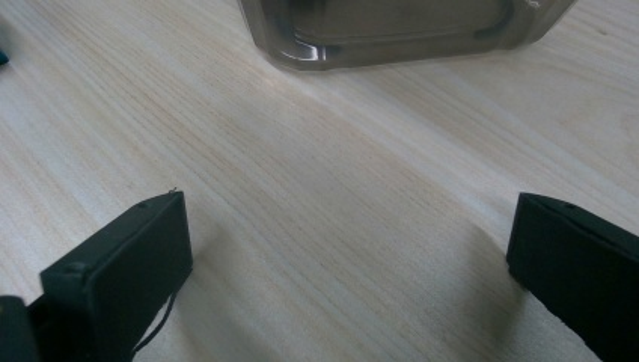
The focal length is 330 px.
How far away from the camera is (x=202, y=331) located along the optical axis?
90 millimetres

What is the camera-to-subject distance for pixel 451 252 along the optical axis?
99 millimetres

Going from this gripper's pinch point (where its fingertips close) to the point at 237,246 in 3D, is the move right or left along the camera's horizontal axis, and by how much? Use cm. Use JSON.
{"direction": "left", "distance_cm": 3.4}

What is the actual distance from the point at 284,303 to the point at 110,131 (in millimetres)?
89

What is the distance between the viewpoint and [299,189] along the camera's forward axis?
0.109 meters

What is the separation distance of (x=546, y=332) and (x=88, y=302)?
0.109m

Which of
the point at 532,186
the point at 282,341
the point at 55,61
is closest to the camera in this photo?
the point at 282,341

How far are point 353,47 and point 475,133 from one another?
59 mm

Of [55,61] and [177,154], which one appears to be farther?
[55,61]

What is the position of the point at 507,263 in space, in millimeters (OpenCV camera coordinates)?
(56, 25, 98)

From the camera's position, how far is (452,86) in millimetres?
128

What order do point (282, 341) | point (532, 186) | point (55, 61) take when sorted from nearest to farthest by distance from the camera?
point (282, 341), point (532, 186), point (55, 61)

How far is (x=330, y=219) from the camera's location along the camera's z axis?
0.341 ft

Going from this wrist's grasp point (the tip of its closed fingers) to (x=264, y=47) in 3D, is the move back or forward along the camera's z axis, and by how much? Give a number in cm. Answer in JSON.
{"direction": "forward", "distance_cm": 2.4}

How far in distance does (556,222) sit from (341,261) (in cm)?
5.5

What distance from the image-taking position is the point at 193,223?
10.4 centimetres

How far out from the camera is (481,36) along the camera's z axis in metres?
0.138

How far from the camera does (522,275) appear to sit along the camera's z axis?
0.086 m

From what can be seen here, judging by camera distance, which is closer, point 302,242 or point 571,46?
point 302,242

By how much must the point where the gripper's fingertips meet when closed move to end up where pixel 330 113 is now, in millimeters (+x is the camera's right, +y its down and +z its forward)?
(-4, -31, 10)

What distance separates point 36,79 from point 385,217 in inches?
5.77

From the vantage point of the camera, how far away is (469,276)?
0.315ft

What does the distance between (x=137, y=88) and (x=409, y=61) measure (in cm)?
10.9

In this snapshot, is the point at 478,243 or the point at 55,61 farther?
the point at 55,61

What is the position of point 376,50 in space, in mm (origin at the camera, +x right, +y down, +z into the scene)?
(24, -54, 135)

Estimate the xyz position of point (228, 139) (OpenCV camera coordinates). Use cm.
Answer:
(-3.2, -1.5, 11.7)

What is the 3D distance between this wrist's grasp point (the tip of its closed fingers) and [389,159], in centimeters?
2.1
